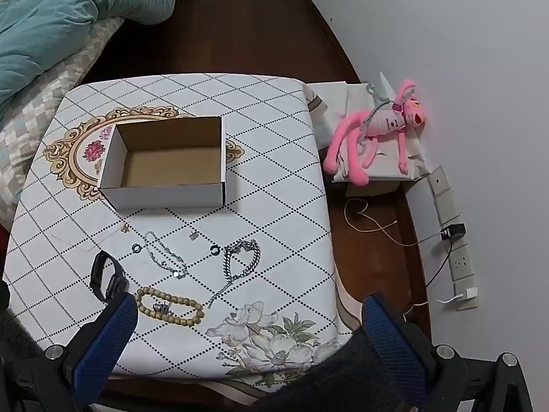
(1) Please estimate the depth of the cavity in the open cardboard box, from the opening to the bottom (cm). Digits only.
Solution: 6.6
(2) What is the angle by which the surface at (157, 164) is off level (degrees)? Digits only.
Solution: 1
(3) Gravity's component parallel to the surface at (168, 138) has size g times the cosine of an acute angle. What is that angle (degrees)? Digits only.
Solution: 4
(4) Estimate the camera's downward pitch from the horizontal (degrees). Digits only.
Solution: 63
